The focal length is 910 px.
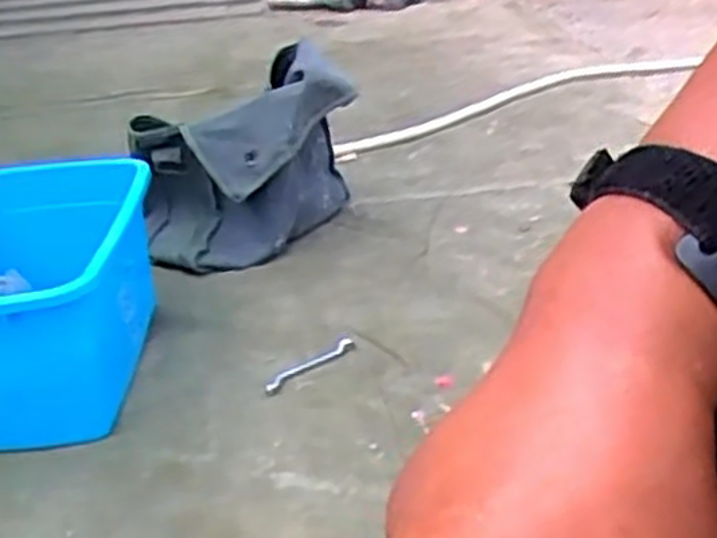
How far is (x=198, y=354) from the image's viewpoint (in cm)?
117.0

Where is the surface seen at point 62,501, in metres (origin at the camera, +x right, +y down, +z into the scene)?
(-0.303, 0.238, 0.915)

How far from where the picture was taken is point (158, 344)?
3.873 ft

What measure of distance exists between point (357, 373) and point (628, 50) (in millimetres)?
1409

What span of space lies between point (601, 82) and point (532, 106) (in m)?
0.21

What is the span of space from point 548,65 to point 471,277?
0.99 meters

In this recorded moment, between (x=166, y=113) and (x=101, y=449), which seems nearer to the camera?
(x=101, y=449)

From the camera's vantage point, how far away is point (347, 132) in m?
1.76

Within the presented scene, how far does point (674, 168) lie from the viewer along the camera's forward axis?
261mm

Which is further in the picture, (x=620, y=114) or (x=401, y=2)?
(x=401, y=2)

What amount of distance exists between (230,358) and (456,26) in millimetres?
1612

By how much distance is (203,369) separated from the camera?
113.2 cm

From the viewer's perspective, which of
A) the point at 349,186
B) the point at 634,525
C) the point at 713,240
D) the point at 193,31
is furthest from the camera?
the point at 193,31

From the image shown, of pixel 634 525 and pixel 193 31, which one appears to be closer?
pixel 634 525

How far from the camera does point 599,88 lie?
1.93 metres

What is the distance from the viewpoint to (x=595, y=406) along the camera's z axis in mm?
235

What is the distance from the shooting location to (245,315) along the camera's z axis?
1258 mm

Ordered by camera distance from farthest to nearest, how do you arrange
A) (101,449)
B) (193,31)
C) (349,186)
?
1. (193,31)
2. (349,186)
3. (101,449)

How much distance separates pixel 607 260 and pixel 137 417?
0.86m

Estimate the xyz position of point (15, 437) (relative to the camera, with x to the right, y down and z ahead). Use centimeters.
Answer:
(-38.3, 18.9, 99.6)

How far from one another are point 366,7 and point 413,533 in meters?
2.71

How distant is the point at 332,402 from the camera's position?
40.80 inches

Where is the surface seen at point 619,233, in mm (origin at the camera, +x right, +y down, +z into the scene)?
(74, -10, 260)
